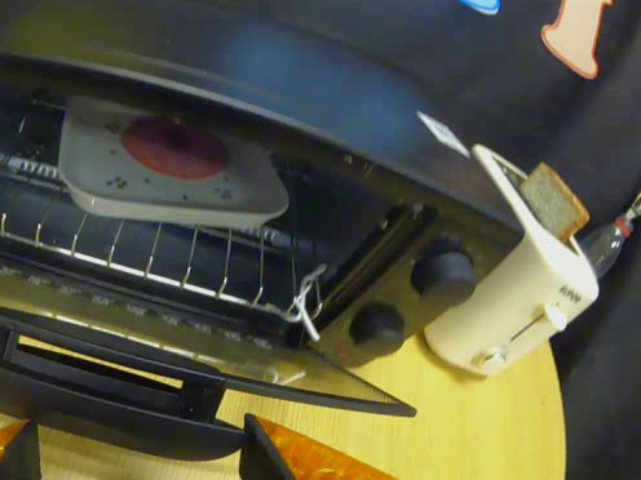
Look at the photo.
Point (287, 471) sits 10.5 cm from the camera.
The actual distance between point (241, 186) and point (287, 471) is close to 23.0 cm.
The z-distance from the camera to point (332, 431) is 25.9 cm.
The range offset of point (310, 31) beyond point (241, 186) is 27.5 cm.
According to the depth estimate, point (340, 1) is 54.0 cm from the camera.
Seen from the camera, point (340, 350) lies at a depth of 26.1 cm.
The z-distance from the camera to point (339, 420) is 26.8 cm.
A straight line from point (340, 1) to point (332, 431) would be 62.2 cm long.
